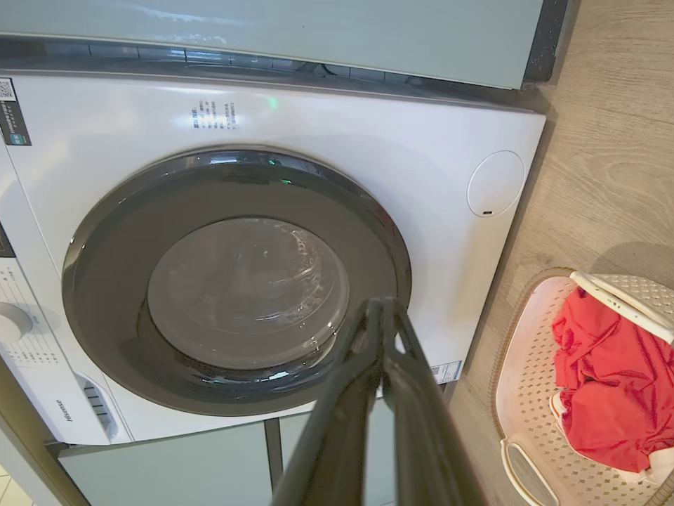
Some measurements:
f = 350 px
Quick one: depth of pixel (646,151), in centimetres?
39.1
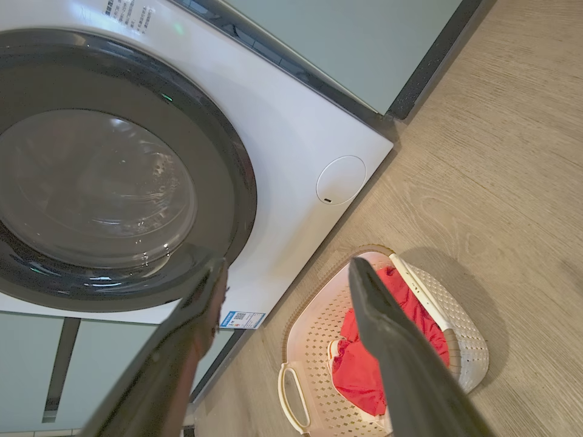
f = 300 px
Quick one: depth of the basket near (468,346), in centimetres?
34.8
